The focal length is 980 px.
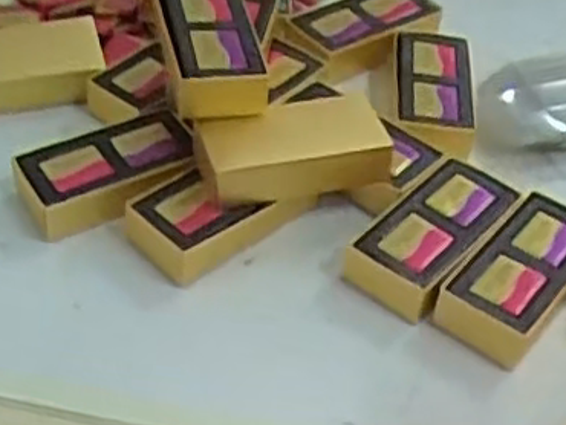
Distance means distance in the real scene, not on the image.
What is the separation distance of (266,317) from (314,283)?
3.7 centimetres

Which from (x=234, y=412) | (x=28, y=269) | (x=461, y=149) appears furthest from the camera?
(x=461, y=149)

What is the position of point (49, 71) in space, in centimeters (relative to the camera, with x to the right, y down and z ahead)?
(-16.2, -9.8, 67.3)

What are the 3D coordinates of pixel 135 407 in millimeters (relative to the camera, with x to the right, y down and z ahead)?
(-79, 105, 525)

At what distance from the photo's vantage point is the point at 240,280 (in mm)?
602

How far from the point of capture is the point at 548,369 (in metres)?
0.575

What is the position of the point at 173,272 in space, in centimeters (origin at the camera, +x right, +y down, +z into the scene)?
(-6.7, 3.7, 59.4)

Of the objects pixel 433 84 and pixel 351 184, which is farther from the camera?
pixel 433 84

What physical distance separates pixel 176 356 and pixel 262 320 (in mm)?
56

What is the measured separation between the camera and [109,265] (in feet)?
1.954

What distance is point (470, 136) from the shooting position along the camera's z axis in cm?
66.0

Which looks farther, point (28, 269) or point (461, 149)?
point (461, 149)

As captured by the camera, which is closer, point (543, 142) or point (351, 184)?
point (351, 184)

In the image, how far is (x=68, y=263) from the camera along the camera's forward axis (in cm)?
59.3

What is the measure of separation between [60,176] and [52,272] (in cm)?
6.3

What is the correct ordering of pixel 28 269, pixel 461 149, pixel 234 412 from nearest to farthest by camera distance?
1. pixel 234 412
2. pixel 28 269
3. pixel 461 149

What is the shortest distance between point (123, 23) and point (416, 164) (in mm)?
263

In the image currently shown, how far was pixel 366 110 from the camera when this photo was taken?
63.3 centimetres

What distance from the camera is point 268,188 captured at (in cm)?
59.7

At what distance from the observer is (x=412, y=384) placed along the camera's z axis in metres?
0.556

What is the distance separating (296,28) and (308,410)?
316mm

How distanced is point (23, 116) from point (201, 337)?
0.224 metres

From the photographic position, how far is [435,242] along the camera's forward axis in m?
0.590
